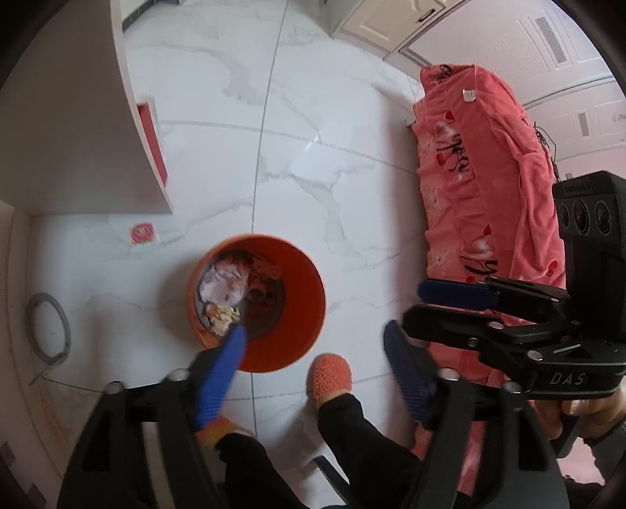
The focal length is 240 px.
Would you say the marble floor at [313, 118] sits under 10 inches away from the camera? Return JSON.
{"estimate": false}
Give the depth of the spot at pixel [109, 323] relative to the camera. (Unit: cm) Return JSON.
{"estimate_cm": 44.0}
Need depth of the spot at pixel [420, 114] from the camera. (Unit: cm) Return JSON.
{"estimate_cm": 76.3}
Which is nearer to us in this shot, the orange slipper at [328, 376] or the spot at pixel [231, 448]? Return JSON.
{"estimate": "spot at pixel [231, 448]"}
